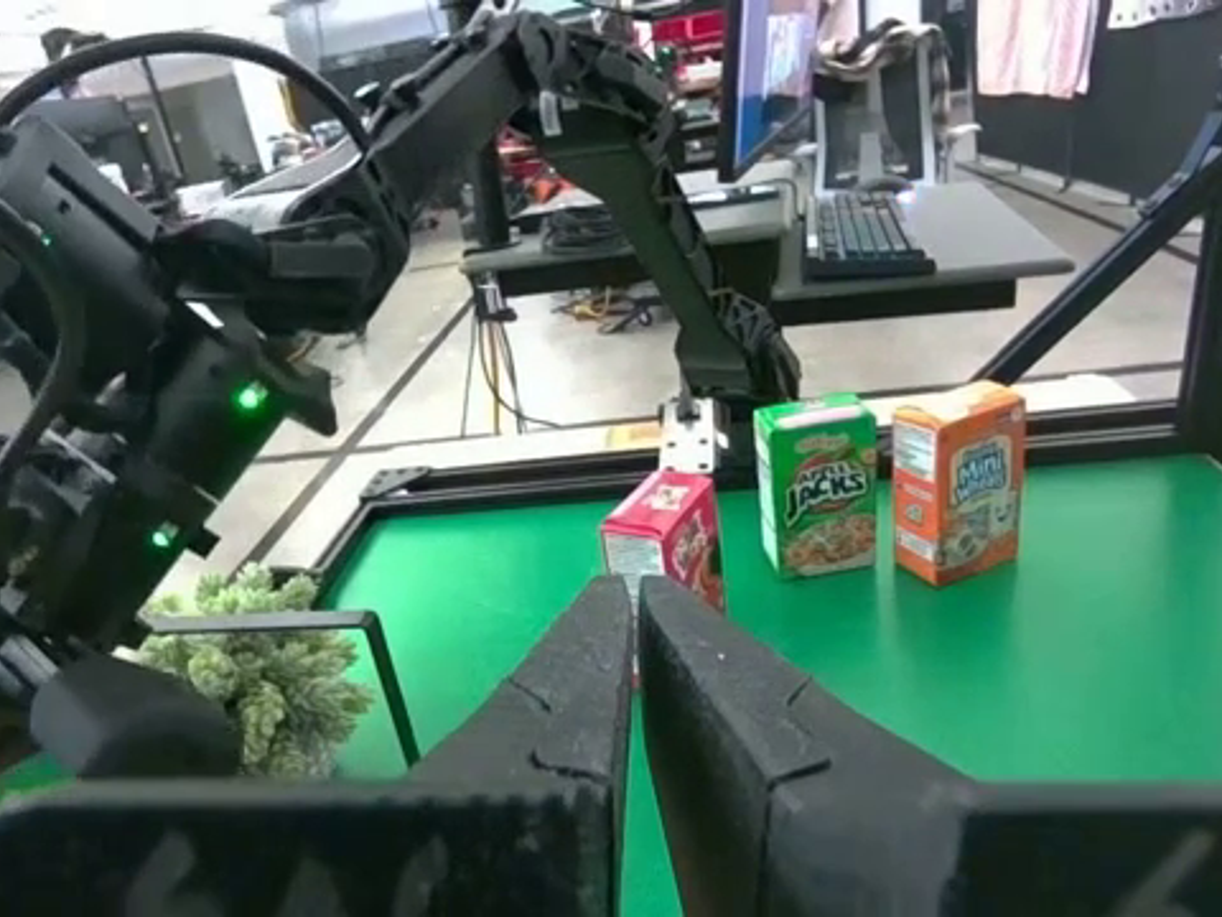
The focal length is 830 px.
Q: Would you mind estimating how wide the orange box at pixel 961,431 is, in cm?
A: 8.2 centimetres
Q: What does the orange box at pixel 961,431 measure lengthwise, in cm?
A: 12.8 centimetres
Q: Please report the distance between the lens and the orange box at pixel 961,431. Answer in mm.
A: 519 millimetres
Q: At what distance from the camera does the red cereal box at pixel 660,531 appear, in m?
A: 0.459 metres
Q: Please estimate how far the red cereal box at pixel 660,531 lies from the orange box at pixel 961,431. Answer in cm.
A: 21.5 centimetres
